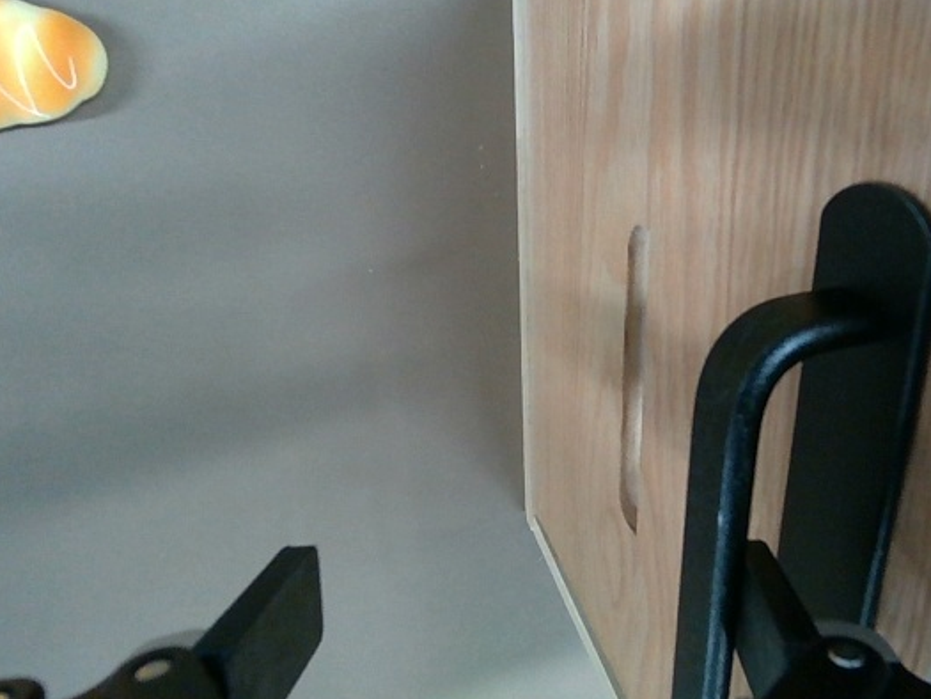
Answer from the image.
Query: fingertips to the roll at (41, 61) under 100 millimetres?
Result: Nope.
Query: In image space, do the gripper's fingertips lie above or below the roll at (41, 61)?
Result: Below.
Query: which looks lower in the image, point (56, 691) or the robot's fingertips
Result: Point (56, 691).
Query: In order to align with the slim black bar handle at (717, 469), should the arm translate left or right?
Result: Right.
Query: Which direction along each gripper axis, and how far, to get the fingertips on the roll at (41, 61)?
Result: 188 millimetres to the left, 126 millimetres up, 120 millimetres forward.
